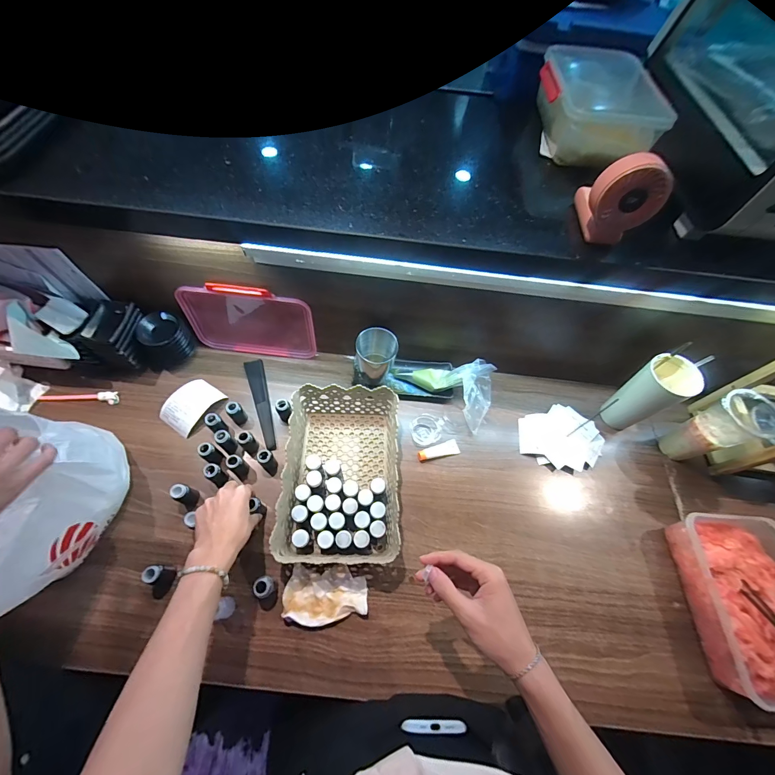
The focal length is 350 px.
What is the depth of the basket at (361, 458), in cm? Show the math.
Opposite edges: (335, 384), (335, 564)
Physical span ≈ 32.1 cm
Span in pixels = 564 - 384 = 180 px
Distance from the camera = focal length · physical span / span in pixels = 350 · 32.1 / 180 = 62.4 cm
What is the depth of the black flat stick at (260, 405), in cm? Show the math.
Opposite edges: (252, 360), (274, 450)
Physical span ≈ 19.1 cm
Span in pixels = √((274 - 252)² + (450 - 360)²) = 93 px
Distance from the camera = focal length · physical span / span in pixels = 350 · 19.1 / 93 = 71.9 cm
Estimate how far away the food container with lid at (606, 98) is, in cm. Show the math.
Opposite edges: (538, 111), (675, 112)
Physical span ≈ 23.2 cm
Span in pixels = √((675 - 538)² + (112 - 111)²) = 137 px
Distance from the camera = focal length · physical span / span in pixels = 350 · 23.2 / 137 = 59.3 cm
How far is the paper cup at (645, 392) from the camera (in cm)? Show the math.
Opposite edges: (597, 416), (699, 368)
Physical span ≈ 21.4 cm
Span in pixels = √((699 - 597)² + (416 - 368)²) = 113 px
Distance from the camera = focal length · physical span / span in pixels = 350 · 21.4 / 113 = 66.3 cm
